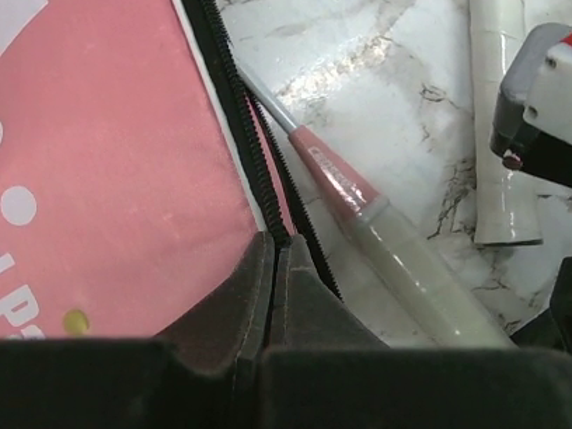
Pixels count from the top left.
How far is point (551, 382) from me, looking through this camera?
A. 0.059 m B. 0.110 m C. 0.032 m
C

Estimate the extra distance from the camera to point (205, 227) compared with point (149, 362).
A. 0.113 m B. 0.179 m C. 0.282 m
A

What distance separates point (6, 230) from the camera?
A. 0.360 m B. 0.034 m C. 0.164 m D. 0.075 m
C

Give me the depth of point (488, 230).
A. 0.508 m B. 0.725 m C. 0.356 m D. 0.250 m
D

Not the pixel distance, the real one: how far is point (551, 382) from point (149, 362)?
0.026 m

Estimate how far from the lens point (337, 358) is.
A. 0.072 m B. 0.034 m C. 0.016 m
B

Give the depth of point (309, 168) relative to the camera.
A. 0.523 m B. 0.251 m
B

